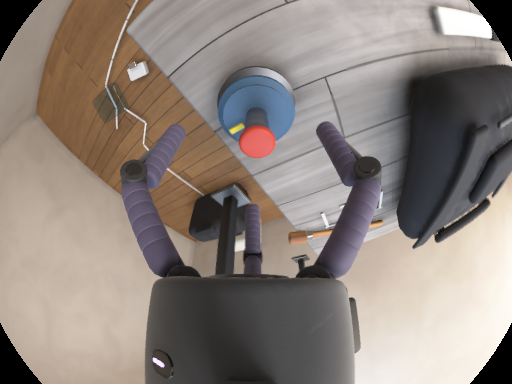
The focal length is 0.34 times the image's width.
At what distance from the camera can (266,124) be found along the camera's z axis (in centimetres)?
16.3

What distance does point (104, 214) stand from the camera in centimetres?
129.3

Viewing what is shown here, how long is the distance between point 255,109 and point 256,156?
0.198 ft

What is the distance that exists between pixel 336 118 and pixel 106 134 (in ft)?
5.148

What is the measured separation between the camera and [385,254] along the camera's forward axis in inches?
41.79

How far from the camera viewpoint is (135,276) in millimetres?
1366

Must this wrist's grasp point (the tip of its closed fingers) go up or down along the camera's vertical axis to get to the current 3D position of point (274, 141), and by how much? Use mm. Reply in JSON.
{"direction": "up", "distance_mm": 22}

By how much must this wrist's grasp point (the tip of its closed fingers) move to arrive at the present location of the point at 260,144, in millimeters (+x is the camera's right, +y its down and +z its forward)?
(8, -19, 24)

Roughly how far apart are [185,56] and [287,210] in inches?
15.72

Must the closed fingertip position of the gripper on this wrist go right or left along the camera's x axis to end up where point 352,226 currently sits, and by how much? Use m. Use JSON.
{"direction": "right", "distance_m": 0.039}

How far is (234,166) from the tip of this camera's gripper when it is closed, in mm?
1199

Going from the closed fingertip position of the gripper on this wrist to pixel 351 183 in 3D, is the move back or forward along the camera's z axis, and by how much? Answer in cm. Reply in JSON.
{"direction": "back", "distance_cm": 5.2}

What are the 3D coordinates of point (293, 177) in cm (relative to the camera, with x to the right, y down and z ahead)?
(7.8, -3.0, 35.3)

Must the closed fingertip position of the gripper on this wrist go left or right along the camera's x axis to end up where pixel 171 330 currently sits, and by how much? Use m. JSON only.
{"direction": "left", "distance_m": 0.017}

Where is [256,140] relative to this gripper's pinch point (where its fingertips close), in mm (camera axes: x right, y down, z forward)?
(4, -22, 21)

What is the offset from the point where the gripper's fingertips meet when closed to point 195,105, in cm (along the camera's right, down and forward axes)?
(-8.9, -11.0, 10.5)

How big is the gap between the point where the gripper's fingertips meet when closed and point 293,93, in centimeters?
14.5

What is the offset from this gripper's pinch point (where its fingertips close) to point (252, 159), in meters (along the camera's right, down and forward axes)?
(-0.003, -0.037, 0.189)

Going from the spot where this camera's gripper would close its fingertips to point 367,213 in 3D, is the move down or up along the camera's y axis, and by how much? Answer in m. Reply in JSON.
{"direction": "down", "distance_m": 0.032}

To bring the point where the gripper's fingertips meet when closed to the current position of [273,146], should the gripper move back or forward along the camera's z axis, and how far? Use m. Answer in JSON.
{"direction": "forward", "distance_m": 0.026}
